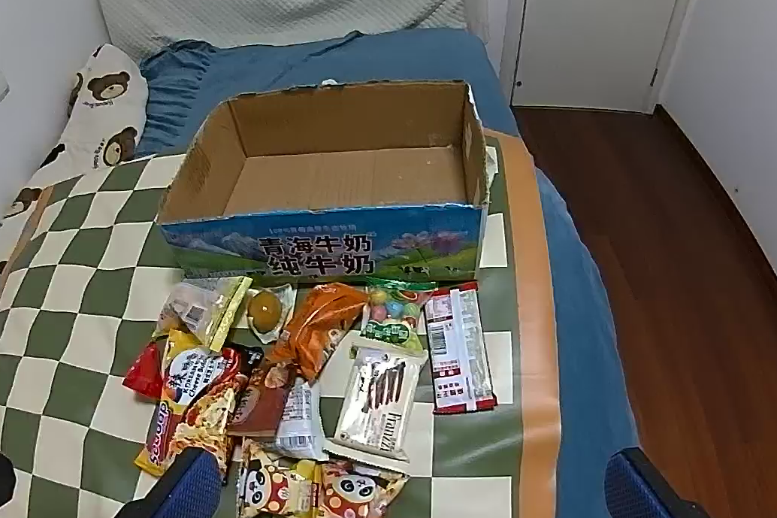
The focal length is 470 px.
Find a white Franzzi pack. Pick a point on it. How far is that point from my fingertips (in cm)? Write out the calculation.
Where the fingertips would meet: pixel (416, 443), depth: about 12.9 cm
White Franzzi pack: pixel (381, 401), depth: about 44.1 cm
Ahead = object depth - fingertip depth = 44.1 - 12.9 = 31.2 cm
Right of the fingertips: about -3.1 cm
Down from the fingertips: about 4.6 cm
Distance = sqrt(ahead^2 + right^2 + down^2) = sqrt(31.2^2 + (-3.1)^2 + 4.6^2) = 31.7 cm
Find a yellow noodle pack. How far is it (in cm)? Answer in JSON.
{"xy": [190, 407], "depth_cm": 43.2}
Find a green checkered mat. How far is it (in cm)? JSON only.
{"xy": [69, 272], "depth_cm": 53.8}
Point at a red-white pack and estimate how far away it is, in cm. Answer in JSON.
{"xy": [458, 352], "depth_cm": 46.9}
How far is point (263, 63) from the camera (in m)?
1.464
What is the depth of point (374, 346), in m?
0.467
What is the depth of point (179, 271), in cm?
53.7
